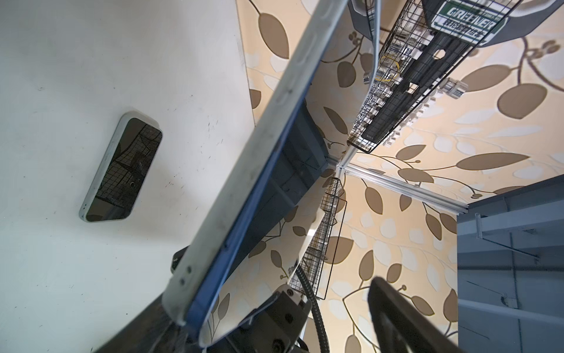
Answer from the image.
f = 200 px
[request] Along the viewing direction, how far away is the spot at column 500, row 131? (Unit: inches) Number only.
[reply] 19.9
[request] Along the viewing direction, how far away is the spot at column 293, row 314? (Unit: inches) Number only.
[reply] 5.7
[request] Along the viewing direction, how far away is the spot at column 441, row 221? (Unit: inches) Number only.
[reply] 32.3
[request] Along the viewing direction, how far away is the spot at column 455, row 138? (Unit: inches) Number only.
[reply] 22.5
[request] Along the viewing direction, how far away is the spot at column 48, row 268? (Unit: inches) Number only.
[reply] 9.5
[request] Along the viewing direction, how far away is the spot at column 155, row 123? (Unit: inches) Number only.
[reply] 12.9
